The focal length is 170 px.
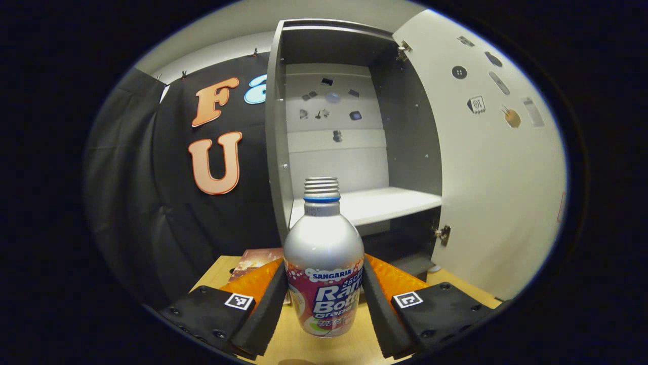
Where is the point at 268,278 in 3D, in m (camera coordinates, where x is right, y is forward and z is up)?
(-0.041, 0.097, -0.080)

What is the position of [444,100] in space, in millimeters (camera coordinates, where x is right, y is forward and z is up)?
(252, 217, 197)

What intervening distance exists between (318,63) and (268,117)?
54.6 centimetres

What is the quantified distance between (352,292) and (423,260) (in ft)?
1.189

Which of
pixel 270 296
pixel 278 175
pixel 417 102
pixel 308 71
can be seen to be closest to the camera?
pixel 270 296

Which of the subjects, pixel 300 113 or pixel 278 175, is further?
pixel 300 113

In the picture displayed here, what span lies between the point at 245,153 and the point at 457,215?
2.630 ft

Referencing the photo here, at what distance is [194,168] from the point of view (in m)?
0.635

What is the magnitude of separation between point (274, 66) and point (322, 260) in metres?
0.343

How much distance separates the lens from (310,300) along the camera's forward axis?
9.5 cm

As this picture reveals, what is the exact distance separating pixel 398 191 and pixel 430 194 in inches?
4.33

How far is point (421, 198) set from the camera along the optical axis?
1.062 feet

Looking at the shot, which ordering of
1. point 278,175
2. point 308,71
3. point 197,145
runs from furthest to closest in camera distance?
point 197,145
point 308,71
point 278,175

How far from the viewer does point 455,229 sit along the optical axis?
239mm

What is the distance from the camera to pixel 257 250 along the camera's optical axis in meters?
0.520

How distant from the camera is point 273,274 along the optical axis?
105 mm

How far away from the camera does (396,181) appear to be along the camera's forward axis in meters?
0.507

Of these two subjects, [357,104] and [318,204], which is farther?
[357,104]

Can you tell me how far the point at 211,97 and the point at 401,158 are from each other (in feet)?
3.276

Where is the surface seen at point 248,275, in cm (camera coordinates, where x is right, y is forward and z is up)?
(-5.7, 9.7, -7.9)

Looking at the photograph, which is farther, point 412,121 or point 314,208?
point 412,121

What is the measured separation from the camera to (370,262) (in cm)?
11.8

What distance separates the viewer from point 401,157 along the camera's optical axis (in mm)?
464
